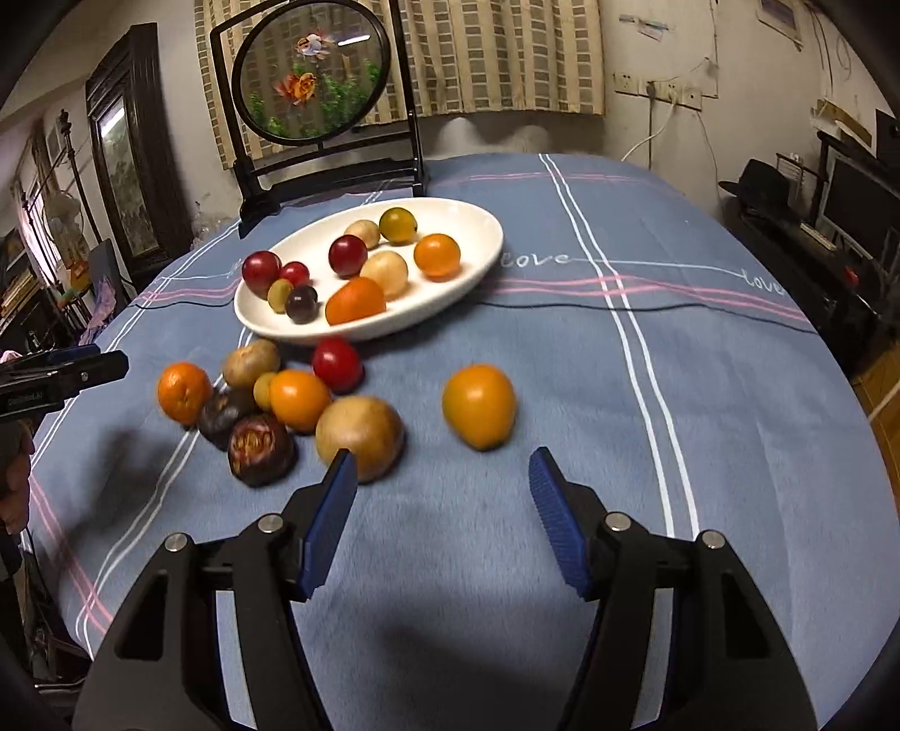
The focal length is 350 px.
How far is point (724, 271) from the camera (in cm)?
24.4
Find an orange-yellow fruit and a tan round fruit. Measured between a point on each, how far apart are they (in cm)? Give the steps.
Orange-yellow fruit: pixel (479, 397), depth ≈ 16.1 cm
Tan round fruit: pixel (364, 425), depth ≈ 15.7 cm
Offset across the image ≈ 5.5 cm
Depth offset = 16.1 − 15.7 = 0.4 cm
Distance = √(offset across the image² + depth offset²) = √(5.5² + 0.4²) = 5.5 cm
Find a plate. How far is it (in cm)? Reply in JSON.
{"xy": [470, 224], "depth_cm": 32.8}
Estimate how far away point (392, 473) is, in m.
0.17
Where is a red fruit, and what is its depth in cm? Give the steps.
Location: (336, 361)
Opposite edges: (318, 344), (358, 384)
Size in pixels = √((358 − 318)² + (384 − 344)²) = 57 px
Actual size ≈ 3.6 cm
Distance = focal length × actual size ÷ size in pixels = 350 × 3.6 ÷ 57 = 22.1 cm
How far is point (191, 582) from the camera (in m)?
0.05
